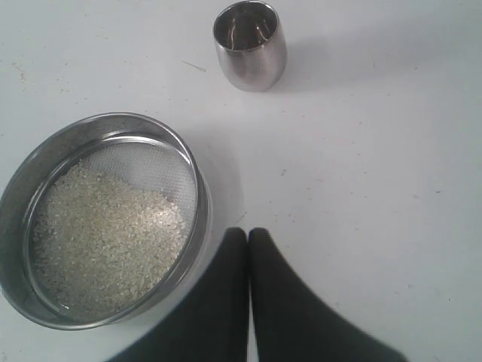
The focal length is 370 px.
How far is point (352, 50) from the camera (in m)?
0.429
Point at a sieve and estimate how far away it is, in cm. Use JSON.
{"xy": [131, 147], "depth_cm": 42.5}
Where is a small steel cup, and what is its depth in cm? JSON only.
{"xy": [248, 32], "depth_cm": 40.7}
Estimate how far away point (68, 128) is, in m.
0.397
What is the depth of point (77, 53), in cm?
51.6
